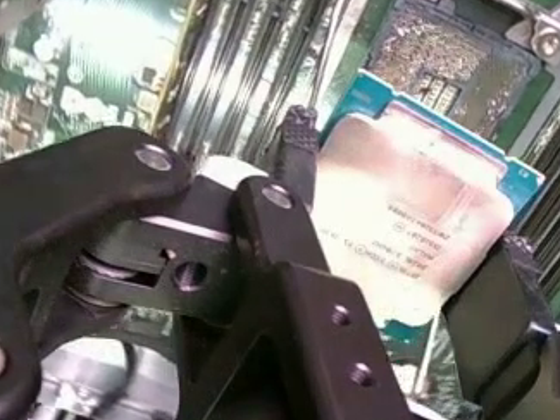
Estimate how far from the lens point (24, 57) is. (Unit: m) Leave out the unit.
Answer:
0.24
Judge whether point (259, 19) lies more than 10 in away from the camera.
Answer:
No.
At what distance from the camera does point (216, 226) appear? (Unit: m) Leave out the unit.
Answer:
0.11
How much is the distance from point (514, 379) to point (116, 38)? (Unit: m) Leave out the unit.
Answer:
0.17
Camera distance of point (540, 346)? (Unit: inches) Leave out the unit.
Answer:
5
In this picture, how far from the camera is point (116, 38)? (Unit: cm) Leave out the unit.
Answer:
23
